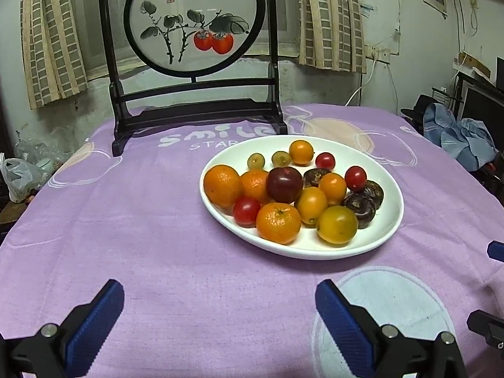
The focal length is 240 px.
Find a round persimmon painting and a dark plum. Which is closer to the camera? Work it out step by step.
Round persimmon painting: at (195, 25), depth ≈ 35.4 cm
Dark plum: at (284, 185), depth ≈ 22.2 cm
Comparison: 22.2 < 35.4
Answer: dark plum
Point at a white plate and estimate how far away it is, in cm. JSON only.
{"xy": [387, 234], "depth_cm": 18.0}
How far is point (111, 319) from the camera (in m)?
0.092
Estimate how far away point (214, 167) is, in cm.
24.5
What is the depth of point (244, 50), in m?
0.365
